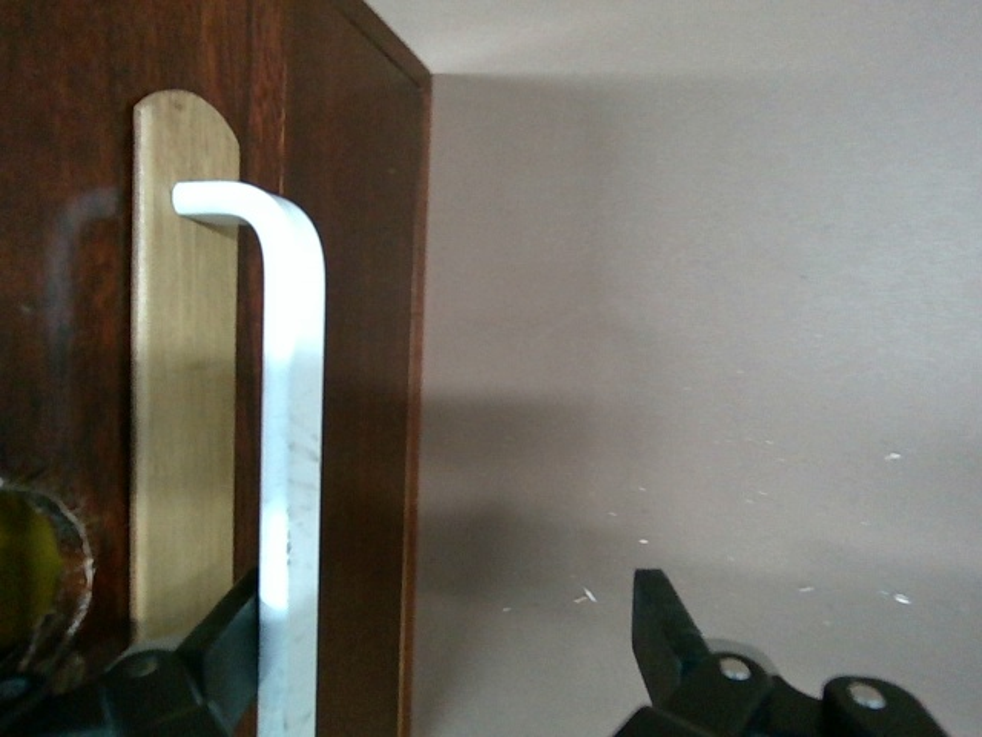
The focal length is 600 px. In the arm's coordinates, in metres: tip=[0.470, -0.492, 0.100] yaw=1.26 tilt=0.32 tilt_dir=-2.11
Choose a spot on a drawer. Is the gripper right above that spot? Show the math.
Drawer: pixel (184, 386)
Where the gripper would land: (548, 508)
Gap right in the picture ≈ -0.051 m
Gap up in the picture ≈ 0.061 m
Picture right, in the arm's axes = (cos(yaw), sin(yaw)) = (cos(1.26), sin(1.26)) = (0.306, 0.952)
Picture up, in the arm's axes = (-sin(yaw), cos(yaw)) = (-0.952, 0.306)
Move = gap right × picture right + gap up × picture up = -0.051 × (0.306, 0.952) + 0.061 × (-0.952, 0.306) = (-0.074, -0.030) m
Goal = tip + move = (0.470, -0.492) + (-0.074, -0.030) = (0.396, -0.522) m
Length of the move = √((-0.074)² + (-0.030)²) = 0.080 m
Lined up (within 0.02 m)? 0.080 ≥ 0.02, so no
